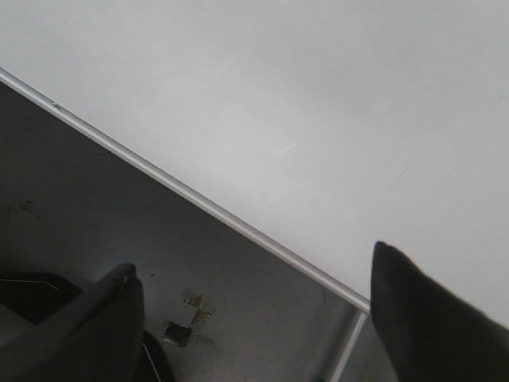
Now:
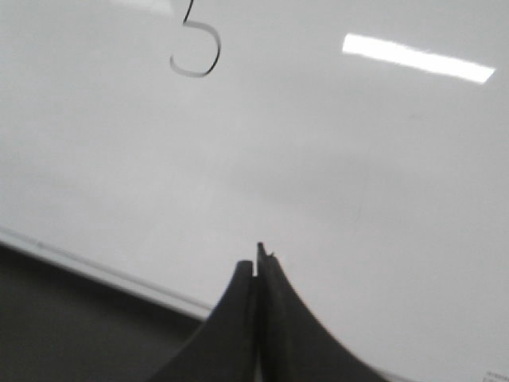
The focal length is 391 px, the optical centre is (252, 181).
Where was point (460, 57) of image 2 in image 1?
out of view
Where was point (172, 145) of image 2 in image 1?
[219, 49]
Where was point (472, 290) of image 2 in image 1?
[482, 278]
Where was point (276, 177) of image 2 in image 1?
[326, 118]
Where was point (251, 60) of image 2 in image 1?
out of view
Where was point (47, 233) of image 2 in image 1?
[66, 101]
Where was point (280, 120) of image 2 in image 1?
[352, 58]
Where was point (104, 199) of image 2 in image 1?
[131, 85]
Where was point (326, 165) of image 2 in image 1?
[386, 123]
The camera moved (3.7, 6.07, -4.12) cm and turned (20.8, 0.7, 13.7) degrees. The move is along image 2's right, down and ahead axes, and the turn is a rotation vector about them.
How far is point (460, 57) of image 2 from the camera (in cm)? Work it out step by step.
Match in image 1: out of view, so can't triangulate
Depth ≈ 31.8 cm
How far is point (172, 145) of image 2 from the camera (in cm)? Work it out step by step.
Match in image 1: (219, 49)
Lens distortion: small
With the camera's turn undone = (219, 49) rotated by (-20.8, -0.7, -13.7) degrees = (204, 206)
Parallax in y = 206 − 145 = 61 px
Pixels from centre = 206 − 181 = 25 px
Depth = (focal length × move down − pixels from centre × move ahead) / parallax = (391 × 6.07 − 25 × (-4.12)) / 61 = (2373.37 − (-103)) / 61 = 2476.37 / 61 = 40.6 cm
